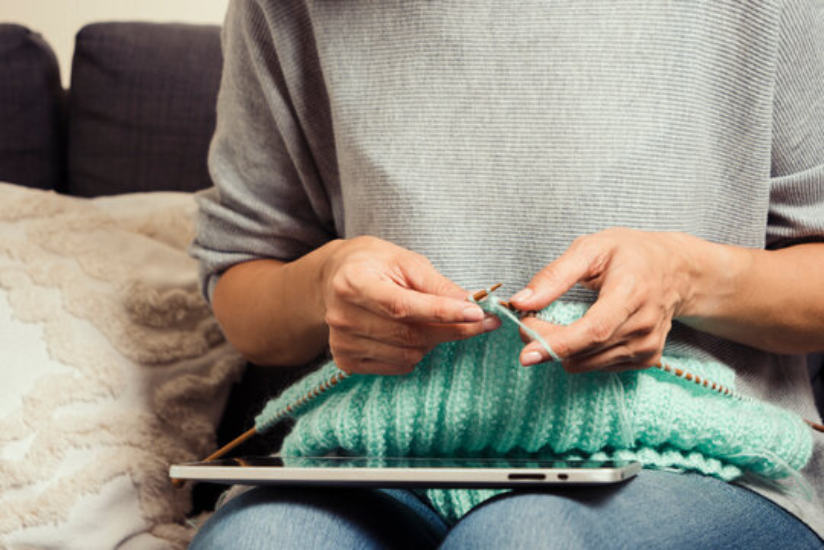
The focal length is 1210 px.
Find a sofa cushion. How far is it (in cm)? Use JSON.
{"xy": [142, 107], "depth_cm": 121.6}
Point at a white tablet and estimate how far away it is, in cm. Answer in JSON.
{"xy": [403, 471], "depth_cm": 60.3}
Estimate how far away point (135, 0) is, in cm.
156.7
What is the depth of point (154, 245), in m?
1.059
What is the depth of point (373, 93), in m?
0.796
